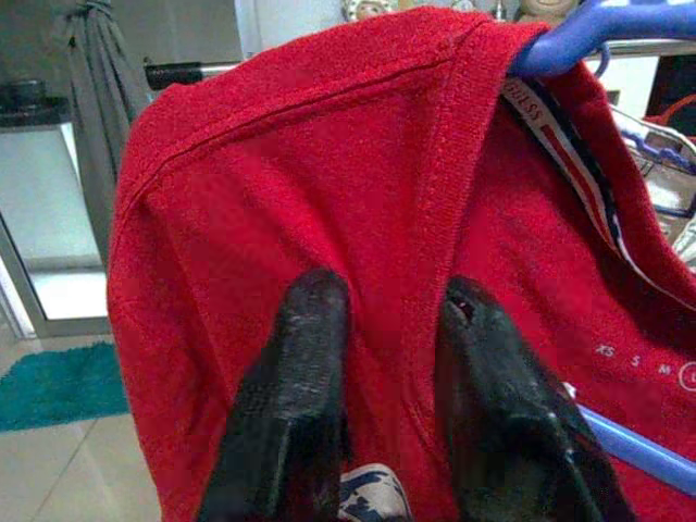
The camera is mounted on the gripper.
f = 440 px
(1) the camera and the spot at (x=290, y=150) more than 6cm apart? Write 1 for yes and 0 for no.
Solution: 1
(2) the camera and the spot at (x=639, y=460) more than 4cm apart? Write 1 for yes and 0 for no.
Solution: 1
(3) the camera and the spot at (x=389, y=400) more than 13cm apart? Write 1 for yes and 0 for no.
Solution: 0
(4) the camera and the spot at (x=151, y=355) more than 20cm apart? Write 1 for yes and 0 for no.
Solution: 0
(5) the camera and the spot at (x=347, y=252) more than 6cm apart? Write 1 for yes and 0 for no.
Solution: 1
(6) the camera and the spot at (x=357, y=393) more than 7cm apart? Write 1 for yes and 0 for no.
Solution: 1
